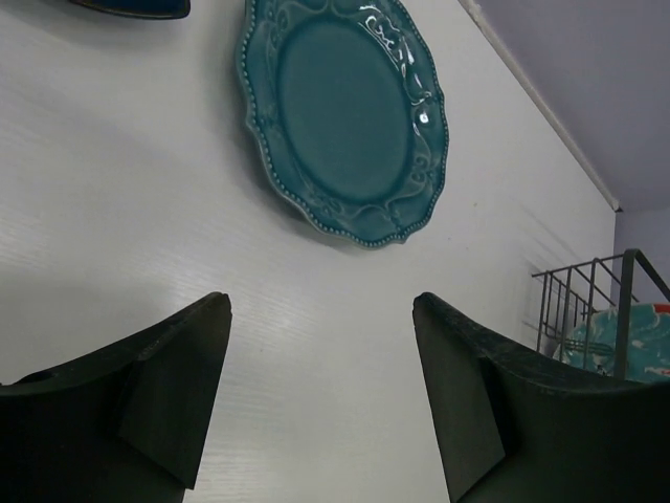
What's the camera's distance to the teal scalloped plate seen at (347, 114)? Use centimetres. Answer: It's 29.9 centimetres away.
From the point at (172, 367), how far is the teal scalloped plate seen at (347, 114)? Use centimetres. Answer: ~24.2 centimetres
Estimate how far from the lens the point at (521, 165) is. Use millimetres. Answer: It's 500 millimetres away.
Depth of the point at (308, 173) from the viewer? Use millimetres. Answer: The point at (308, 173) sits about 270 millimetres away.
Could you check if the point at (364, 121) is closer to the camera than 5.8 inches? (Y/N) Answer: N.
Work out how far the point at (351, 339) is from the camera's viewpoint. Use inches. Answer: Somewhere near 11.8 inches.
